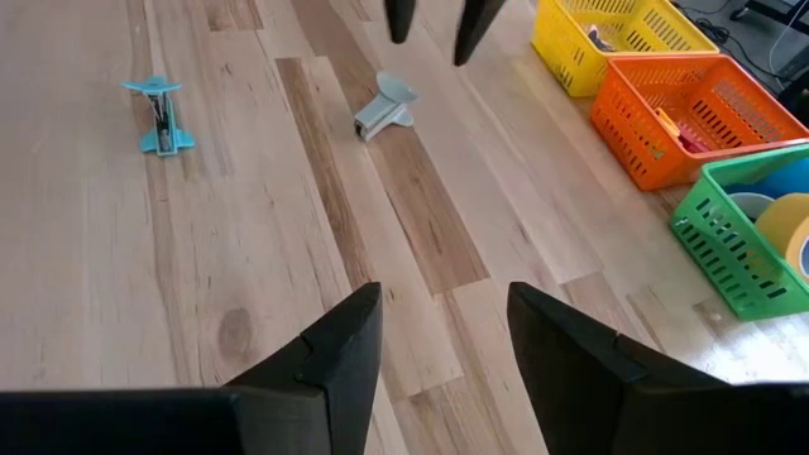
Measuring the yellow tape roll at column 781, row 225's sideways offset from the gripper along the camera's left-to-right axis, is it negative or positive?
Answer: positive
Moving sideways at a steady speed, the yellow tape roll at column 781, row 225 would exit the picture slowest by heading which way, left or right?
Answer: left
